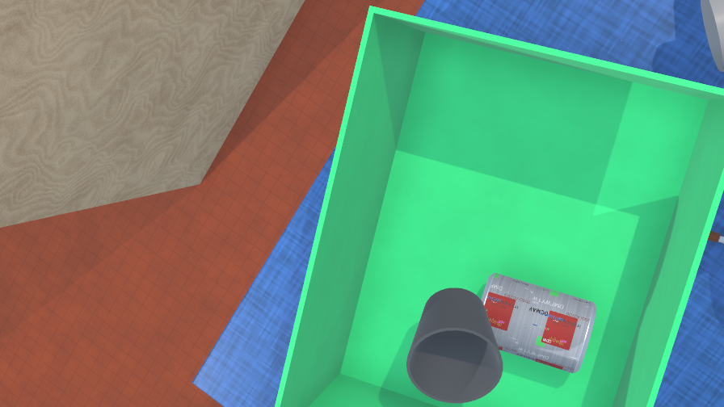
Q: Which is nearer to us in this shot, the surface at 398,165 or the surface at 687,205?
A. the surface at 687,205 B. the surface at 398,165
A: A
Q: How much more depth does the surface at 245,140 have than the can seen at 539,322?
A. 1.625 m B. 0.815 m C. 0.409 m
A: B
Q: So how far away from us is the surface at 218,295 in this picture?
A. 1.702 m B. 4.633 m C. 2.808 m D. 7.643 m
A: A
Q: Is the cup seen at 454,352 nearer the camera than the surface at 212,264 is?
A. Yes B. No
A: A
Q: i need the depth for the surface at 210,49
A. 2.886 m B. 1.356 m C. 1.979 m
A: B
Q: What is the true 3D distance from the can seen at 539,322 to the cup seen at 454,352?
A. 0.014 m B. 0.048 m C. 0.026 m D. 0.087 m
A: D
Q: For this image, determine the depth of the surface at 456,216.
A. 0.916 m B. 1.950 m C. 4.149 m D. 0.430 m
A: A
